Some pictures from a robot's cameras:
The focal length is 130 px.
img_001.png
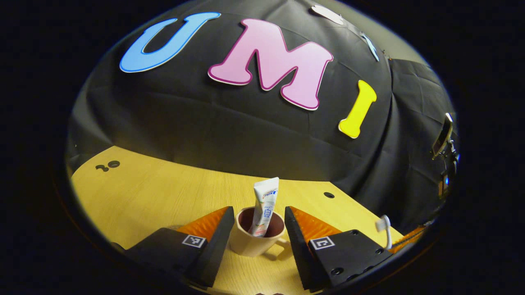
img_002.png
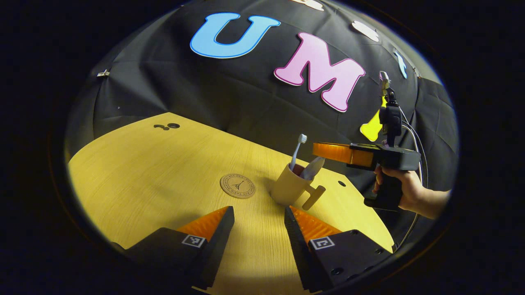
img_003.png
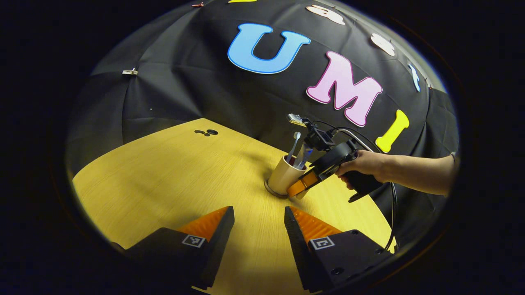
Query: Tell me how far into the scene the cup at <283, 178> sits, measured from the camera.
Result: about 12.1 in
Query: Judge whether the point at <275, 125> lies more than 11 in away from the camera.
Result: yes
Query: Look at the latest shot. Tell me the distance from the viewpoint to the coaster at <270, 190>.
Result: about 12.8 in
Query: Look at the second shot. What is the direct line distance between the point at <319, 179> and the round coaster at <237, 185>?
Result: about 14.7 in
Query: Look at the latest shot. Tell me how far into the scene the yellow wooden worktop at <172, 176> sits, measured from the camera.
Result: about 9.0 in
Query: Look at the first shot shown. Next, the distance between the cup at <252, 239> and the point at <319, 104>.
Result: about 17.6 in
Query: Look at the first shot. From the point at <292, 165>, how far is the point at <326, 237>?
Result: about 17.1 in
